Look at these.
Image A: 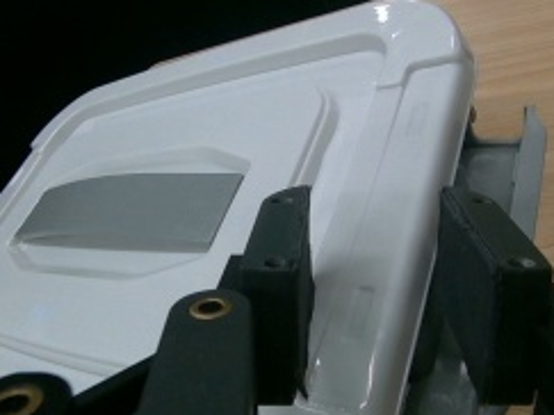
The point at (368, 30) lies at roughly 190 mm from the camera.
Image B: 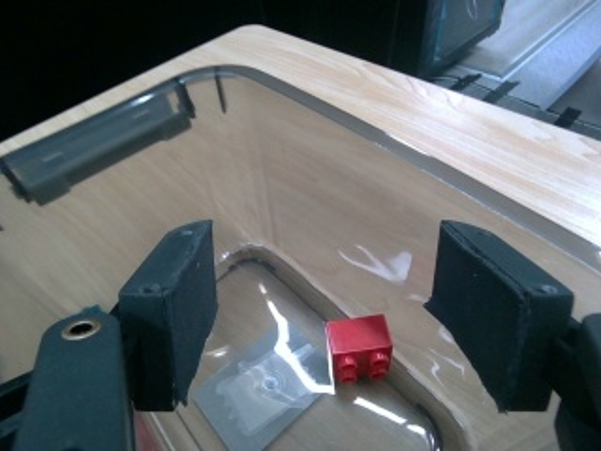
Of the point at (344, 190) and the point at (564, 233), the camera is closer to the point at (564, 233).
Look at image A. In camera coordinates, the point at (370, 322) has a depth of 94 mm.
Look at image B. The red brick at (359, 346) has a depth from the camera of 207 mm.
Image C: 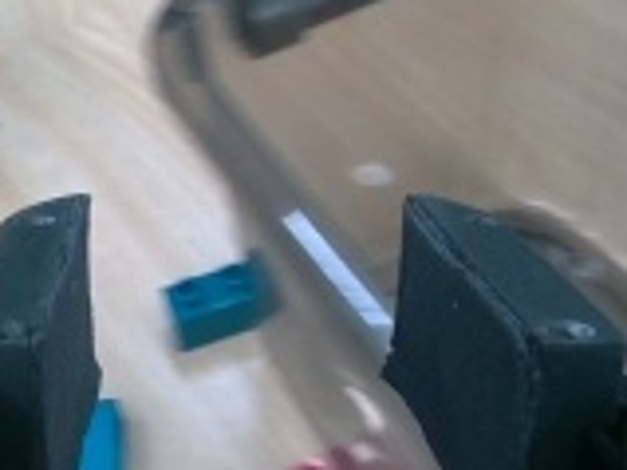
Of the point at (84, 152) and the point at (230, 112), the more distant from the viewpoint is the point at (84, 152).
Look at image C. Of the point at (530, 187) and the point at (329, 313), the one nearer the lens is the point at (329, 313).
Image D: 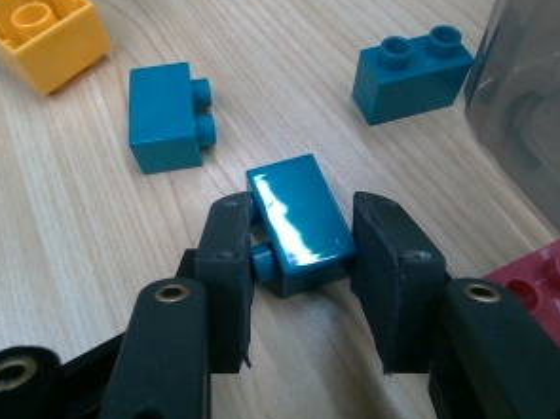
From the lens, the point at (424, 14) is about 164 mm away.
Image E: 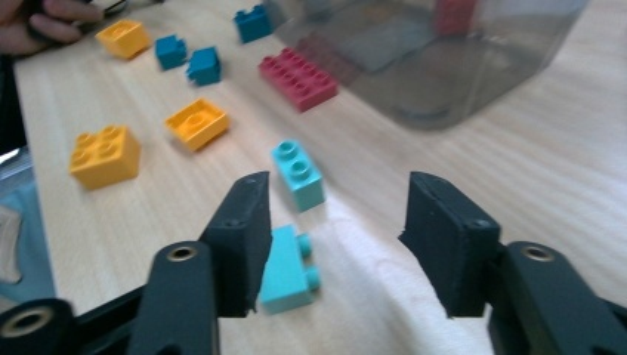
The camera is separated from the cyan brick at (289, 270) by 131 mm.
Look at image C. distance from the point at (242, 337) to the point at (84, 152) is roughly 120 mm
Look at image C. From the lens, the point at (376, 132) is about 284 mm away.
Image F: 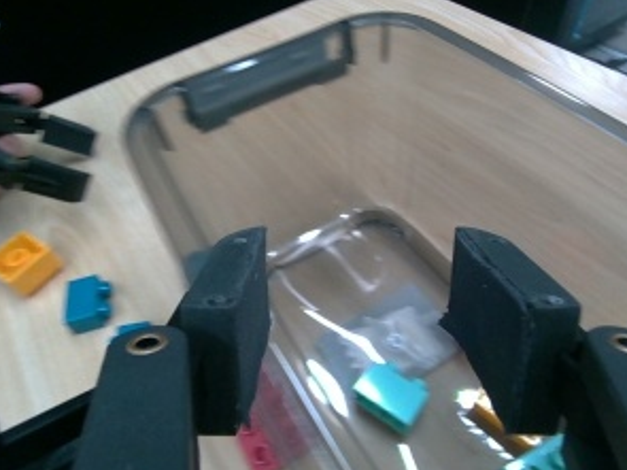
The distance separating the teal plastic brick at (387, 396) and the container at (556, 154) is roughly 137 mm.
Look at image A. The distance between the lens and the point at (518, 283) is 70 mm.
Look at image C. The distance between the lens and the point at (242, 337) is 298 mm.
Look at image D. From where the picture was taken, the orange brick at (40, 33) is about 136 mm away.
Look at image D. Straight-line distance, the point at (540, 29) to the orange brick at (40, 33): 148 mm.
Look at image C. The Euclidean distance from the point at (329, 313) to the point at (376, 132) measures 140 mm.
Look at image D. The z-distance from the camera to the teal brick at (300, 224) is 90 mm.
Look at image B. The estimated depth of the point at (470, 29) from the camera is 1620 mm.
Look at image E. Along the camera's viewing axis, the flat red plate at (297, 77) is 226 mm out.
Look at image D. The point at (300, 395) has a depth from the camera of 97 mm.
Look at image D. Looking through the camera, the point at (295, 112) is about 139 mm away.
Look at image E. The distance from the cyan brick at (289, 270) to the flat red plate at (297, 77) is 144 mm.
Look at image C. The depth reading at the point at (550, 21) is 284 mm.
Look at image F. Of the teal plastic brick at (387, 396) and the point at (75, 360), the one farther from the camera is the point at (75, 360).
